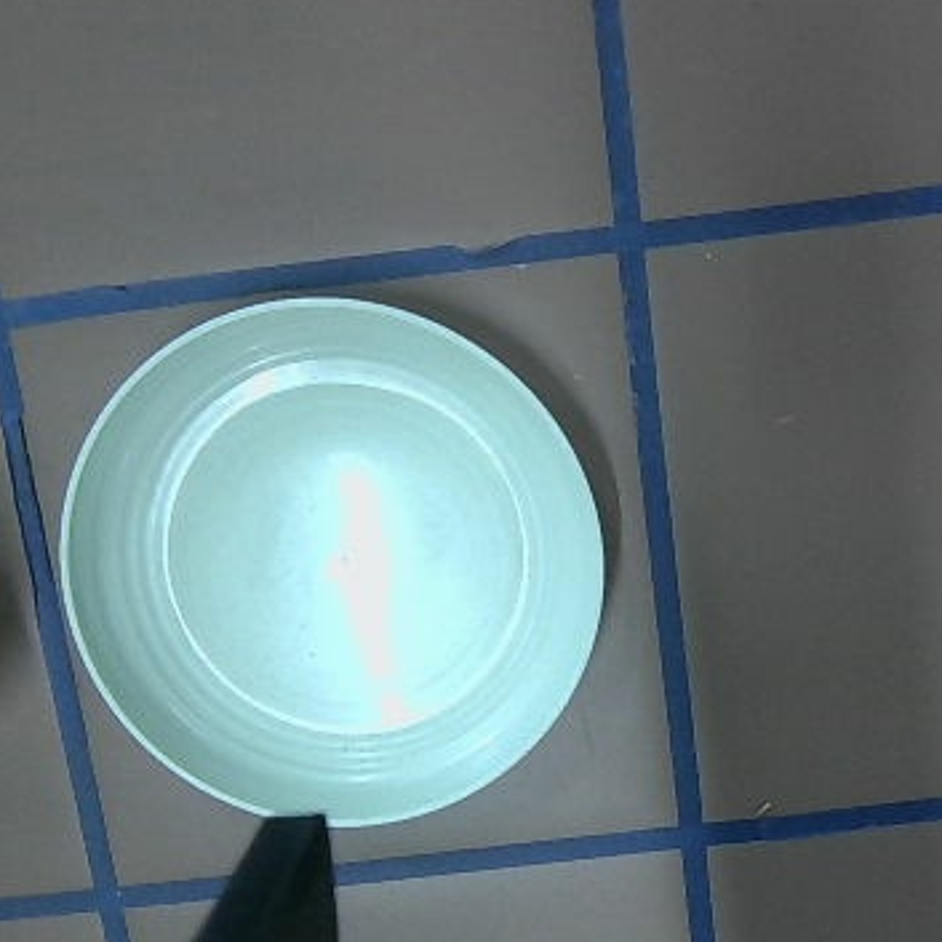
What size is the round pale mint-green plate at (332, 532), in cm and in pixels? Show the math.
Physical span ~ 19.8 cm
Edges: (62, 561), (601, 561)
Span in the image = 601 - 62 = 539 px
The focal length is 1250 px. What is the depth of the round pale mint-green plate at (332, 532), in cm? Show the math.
Depth = focal length * physical span / span in the image = 1250 * 19.8 / 539 = 45.9 cm
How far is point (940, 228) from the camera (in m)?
0.455
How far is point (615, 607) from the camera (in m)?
0.483
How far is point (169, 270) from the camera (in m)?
0.460
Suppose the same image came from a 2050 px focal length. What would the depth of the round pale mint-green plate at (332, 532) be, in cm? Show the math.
Depth = focal length * physical span / span in the image = 2050 * 19.8 / 539 = 75.3 cm
